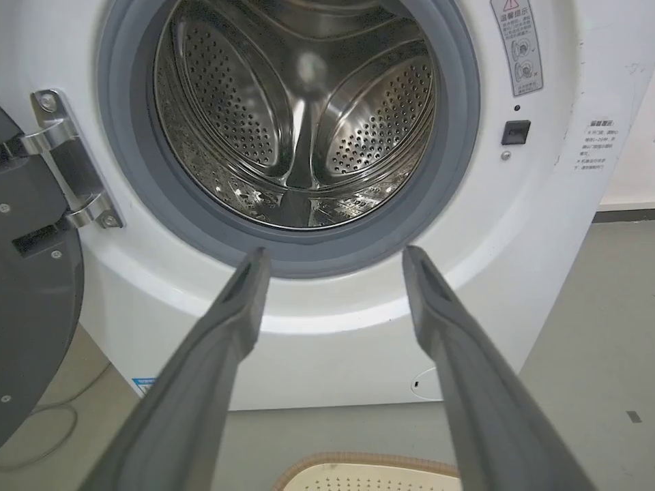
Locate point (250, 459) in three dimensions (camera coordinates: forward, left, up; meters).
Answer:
(0.551, 0.125, -0.349)

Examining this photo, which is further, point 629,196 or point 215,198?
point 629,196

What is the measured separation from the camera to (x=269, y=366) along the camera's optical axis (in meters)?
0.50

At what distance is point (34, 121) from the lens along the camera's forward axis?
11.63 inches

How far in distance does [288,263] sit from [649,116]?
97.5cm

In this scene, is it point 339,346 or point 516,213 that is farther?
point 339,346

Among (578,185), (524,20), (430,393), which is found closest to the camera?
(524,20)

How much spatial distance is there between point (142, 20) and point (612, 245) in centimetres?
111.5

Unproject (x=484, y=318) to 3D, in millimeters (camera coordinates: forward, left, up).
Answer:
(425, -202, -94)

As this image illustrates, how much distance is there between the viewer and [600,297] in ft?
2.41

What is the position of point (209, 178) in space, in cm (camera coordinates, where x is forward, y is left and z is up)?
(47.0, 16.4, 9.3)

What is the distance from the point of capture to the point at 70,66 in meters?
0.28

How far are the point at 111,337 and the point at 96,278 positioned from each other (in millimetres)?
113

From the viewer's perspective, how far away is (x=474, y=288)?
1.286 ft

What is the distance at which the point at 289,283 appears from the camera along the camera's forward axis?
0.42 metres

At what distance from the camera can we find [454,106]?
0.28m

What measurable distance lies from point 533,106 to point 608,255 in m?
0.80

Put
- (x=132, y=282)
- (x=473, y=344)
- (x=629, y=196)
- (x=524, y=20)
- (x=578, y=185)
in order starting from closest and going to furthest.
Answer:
(x=473, y=344)
(x=524, y=20)
(x=578, y=185)
(x=132, y=282)
(x=629, y=196)

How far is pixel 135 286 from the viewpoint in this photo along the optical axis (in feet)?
1.31

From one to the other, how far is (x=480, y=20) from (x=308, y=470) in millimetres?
494

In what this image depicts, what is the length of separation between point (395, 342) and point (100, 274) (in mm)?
372

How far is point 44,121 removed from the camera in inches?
11.68

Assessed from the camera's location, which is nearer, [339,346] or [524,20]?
[524,20]
